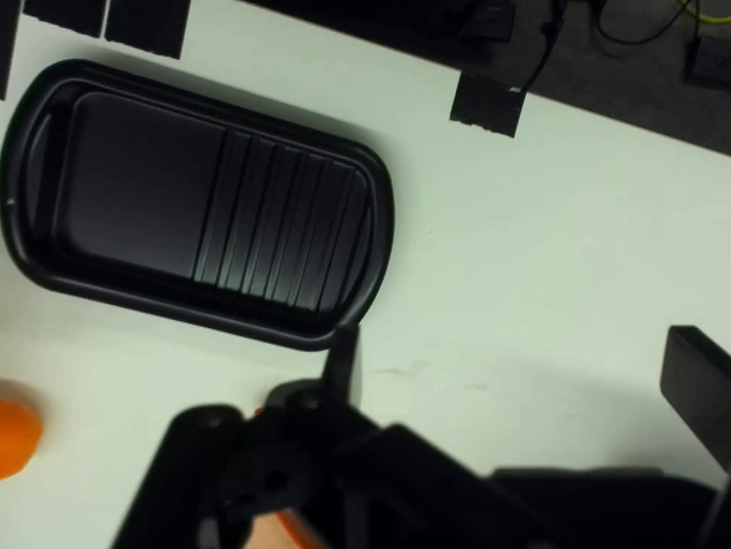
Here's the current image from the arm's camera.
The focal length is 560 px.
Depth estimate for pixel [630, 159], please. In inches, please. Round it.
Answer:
16 inches
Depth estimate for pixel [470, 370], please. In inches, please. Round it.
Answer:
17 inches
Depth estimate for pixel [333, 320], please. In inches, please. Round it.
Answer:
16 inches
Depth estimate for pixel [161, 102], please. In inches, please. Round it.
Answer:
15 inches
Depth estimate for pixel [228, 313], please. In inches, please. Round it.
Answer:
16 inches
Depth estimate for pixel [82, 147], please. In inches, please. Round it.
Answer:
16 inches
